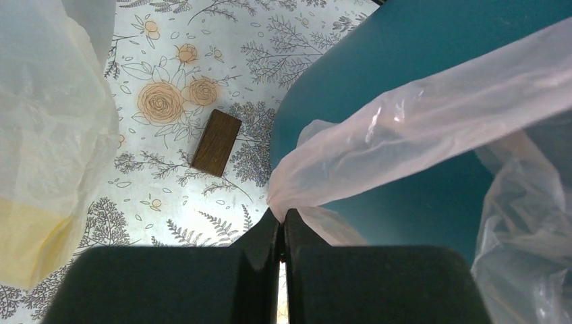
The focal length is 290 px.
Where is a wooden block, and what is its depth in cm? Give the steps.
Location: (223, 125)
Opposite edges: (205, 172), (227, 114)
Size in the image = √((227 − 205)² + (172 − 114)²) = 62 px
Actual size ≈ 6.0 cm
Depth = focal length × actual size ÷ size in the image = 290 × 6.0 ÷ 62 = 28.1 cm
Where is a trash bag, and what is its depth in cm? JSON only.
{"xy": [58, 111], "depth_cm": 10.3}
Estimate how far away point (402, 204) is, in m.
0.146
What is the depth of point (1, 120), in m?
0.094
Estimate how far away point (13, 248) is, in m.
0.095
